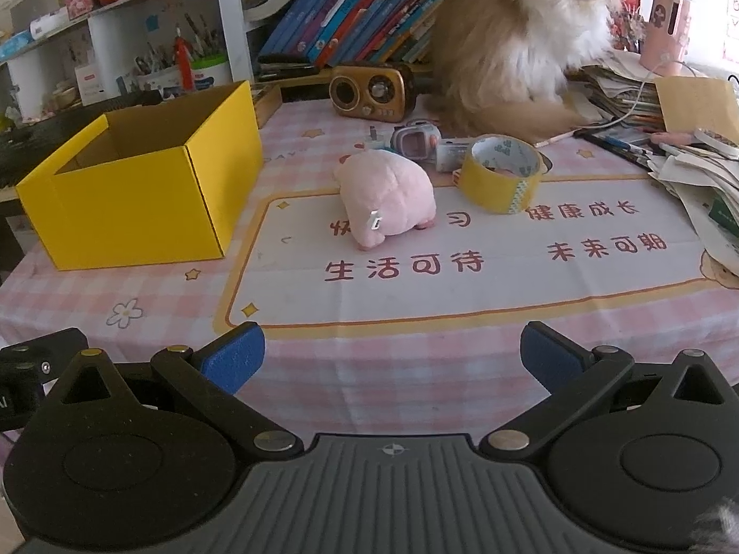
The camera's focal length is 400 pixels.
Q1. After a horizontal flip of this frame, like a selfie preview, where would the fluffy orange cat appear: left or right?
A1. left

Q2. Would the fluffy orange cat get closer to the centre if the camera's view shifted right?
A2. yes

Q3. Does the fluffy orange cat fail to be farther from the camera than the pink plush pig?
A3. no

Q4. Considering only the gold retro radio and the pink plush pig, is the gold retro radio in the background or the foreground?
A4. the background

